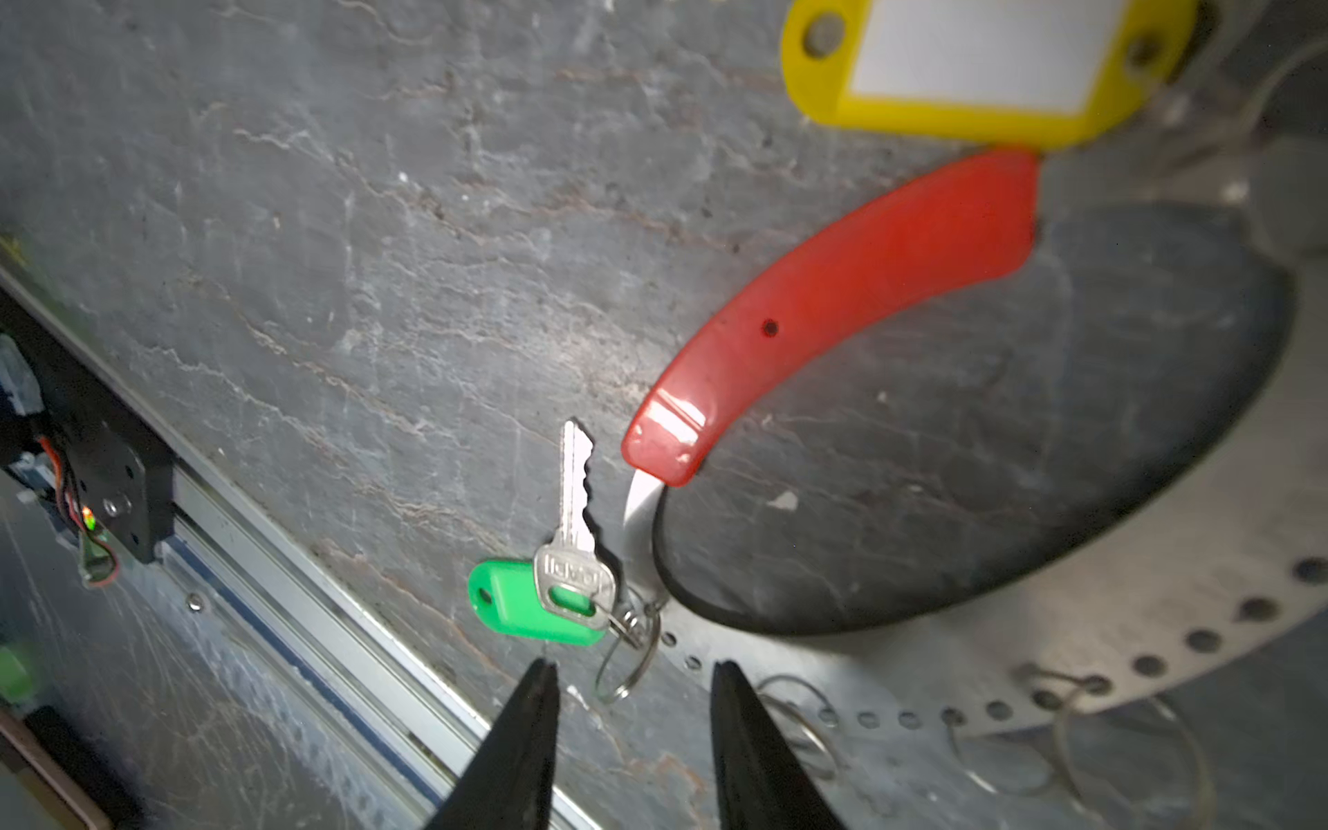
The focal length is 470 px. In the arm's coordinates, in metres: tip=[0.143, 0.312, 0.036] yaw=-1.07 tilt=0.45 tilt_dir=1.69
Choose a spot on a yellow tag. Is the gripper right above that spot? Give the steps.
Yellow tag: pixel (1035, 73)
Spot straight below the gripper: (669, 603)
Error right in the picture ≈ 0.052 m
Error up in the picture ≈ 0.099 m
Picture right, in the arm's axes = (cos(yaw), sin(yaw)) = (cos(-1.07), sin(-1.07)) = (0.480, -0.877)
Picture up, in the arm's axes = (-sin(yaw), cos(yaw)) = (0.877, 0.480)
Move = error right · picture right + error up · picture up = 0.052 · (0.480, -0.877) + 0.099 · (0.877, 0.480) = (0.112, 0.002) m
Target = tip + move = (0.143, 0.312) + (0.112, 0.002) = (0.255, 0.314) m
Length of the move = √(0.112² + 0.002²) = 0.112 m
Lined up (within 0.02 m)? 0.112 ≥ 0.02, so no
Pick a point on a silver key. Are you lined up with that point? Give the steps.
Silver key: pixel (569, 568)
Spot straight below the gripper: (669, 603)
Error right in the picture ≈ -0.028 m
Error up in the picture ≈ 0.003 m
Picture right, in the arm's axes = (cos(yaw), sin(yaw)) = (cos(-1.07), sin(-1.07)) = (0.480, -0.877)
Picture up, in the arm's axes = (-sin(yaw), cos(yaw)) = (0.877, 0.480)
Move = error right · picture right + error up · picture up = -0.028 · (0.480, -0.877) + 0.003 · (0.877, 0.480) = (-0.011, 0.026) m
Target = tip + move = (0.143, 0.312) + (-0.011, 0.026) = (0.132, 0.338) m
Length of the move = √((-0.011)² + 0.026²) = 0.028 m
Lined up (within 0.02 m)? 0.028 ≥ 0.02, so no
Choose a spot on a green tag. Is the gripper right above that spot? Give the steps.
Green tag: pixel (505, 597)
Spot straight below the gripper: (669, 603)
Error right in the picture ≈ -0.050 m
Error up in the picture ≈ -0.012 m
Picture right, in the arm's axes = (cos(yaw), sin(yaw)) = (cos(-1.07), sin(-1.07)) = (0.480, -0.877)
Picture up, in the arm's axes = (-sin(yaw), cos(yaw)) = (0.877, 0.480)
Move = error right · picture right + error up · picture up = -0.050 · (0.480, -0.877) + (-0.012) · (0.877, 0.480) = (-0.035, 0.038) m
Target = tip + move = (0.143, 0.312) + (-0.035, 0.038) = (0.108, 0.350) m
Length of the move = √((-0.035)² + 0.038²) = 0.052 m
Lined up (within 0.02 m)? 0.052 ≥ 0.02, so no
